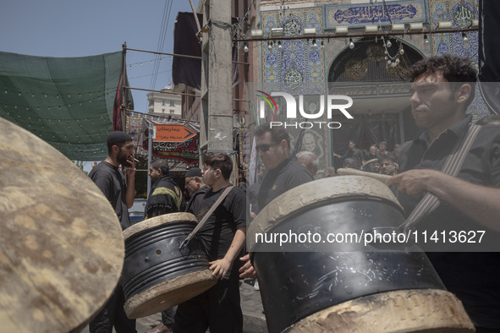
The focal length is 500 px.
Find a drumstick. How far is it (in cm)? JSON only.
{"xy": [363, 173], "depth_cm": 193.2}
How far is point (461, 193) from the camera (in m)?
1.794
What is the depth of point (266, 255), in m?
1.893
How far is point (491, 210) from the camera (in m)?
1.764
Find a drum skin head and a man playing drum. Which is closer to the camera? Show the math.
Drum skin head: pixel (319, 198), depth ≈ 180.5 cm
Man playing drum: pixel (275, 174), depth ≈ 223.4 cm
Comparison: 180.5 < 223.4
Answer: drum skin head
